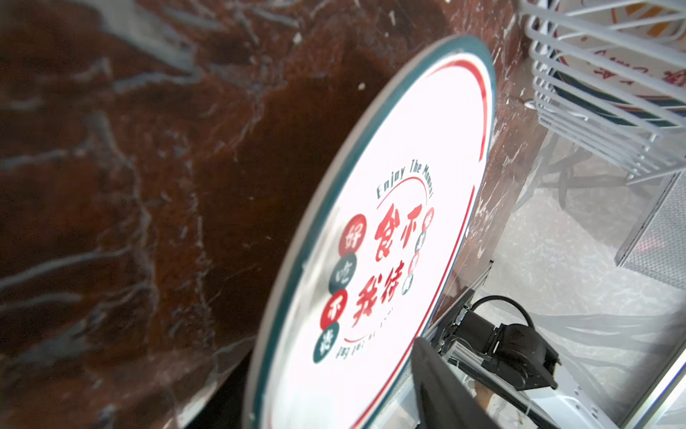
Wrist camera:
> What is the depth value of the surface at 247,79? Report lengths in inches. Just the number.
2.4
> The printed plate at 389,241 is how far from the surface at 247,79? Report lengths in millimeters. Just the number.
98
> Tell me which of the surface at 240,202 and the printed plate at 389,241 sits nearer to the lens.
surface at 240,202
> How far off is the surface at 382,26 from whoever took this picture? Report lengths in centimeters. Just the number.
8.5
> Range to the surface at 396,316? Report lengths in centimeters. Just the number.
18.1
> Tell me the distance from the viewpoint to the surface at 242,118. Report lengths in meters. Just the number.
0.063
